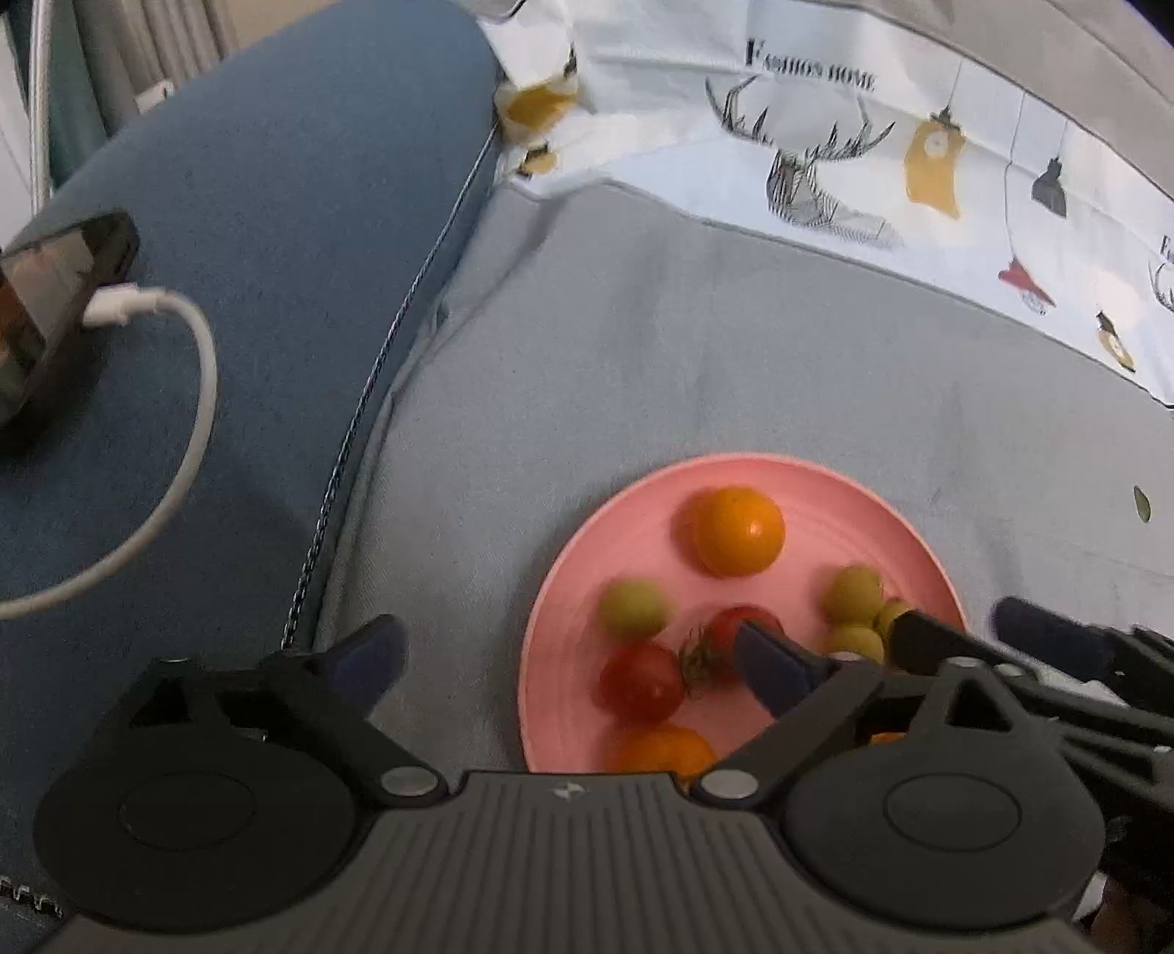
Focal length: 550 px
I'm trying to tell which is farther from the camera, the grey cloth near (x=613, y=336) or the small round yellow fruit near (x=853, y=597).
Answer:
the grey cloth
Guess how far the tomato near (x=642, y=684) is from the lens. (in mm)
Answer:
roughly 186 mm
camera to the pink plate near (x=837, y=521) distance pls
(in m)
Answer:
roughly 0.231 m
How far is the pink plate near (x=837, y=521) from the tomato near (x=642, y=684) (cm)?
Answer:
roughly 12.1 cm
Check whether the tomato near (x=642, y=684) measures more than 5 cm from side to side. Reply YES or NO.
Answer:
NO
